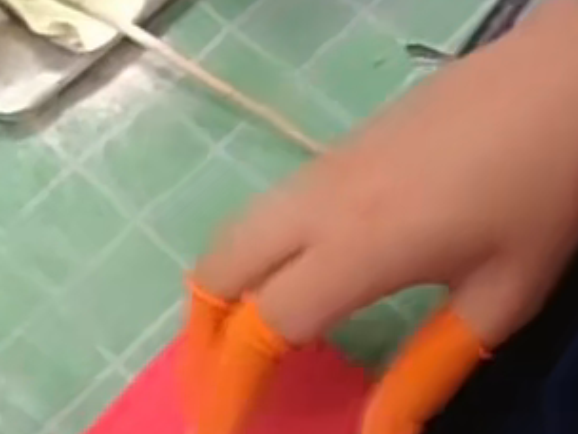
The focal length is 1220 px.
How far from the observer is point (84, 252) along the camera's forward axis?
50.6cm

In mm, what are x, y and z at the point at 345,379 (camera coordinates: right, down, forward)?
(21, 61, 465)

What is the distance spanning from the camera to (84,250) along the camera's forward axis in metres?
0.507

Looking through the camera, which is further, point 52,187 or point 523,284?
point 52,187

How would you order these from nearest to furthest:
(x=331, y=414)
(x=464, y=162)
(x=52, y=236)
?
1. (x=464, y=162)
2. (x=331, y=414)
3. (x=52, y=236)

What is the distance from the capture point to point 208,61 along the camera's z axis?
54.6cm

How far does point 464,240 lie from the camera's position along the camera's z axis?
370mm

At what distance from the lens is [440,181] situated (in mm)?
366

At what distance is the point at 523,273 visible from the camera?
1.245 feet

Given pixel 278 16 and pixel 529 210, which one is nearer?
pixel 529 210

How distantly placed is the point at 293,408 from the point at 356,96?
15.5cm

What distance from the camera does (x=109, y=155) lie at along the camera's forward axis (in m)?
0.525

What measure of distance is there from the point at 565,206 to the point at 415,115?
0.055 metres

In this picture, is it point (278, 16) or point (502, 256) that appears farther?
point (278, 16)

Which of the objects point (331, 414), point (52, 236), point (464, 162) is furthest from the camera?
point (52, 236)

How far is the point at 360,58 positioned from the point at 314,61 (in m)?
0.021

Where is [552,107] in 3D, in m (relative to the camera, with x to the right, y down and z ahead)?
(0.081, -0.034, 0.377)

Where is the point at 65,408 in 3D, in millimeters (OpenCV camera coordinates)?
(-88, 75, 482)

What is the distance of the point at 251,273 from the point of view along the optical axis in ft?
1.289

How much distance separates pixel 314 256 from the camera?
0.374 m

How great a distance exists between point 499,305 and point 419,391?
3.9cm

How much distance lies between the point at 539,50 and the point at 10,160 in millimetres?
246

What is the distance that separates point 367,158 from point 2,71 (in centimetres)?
20.5
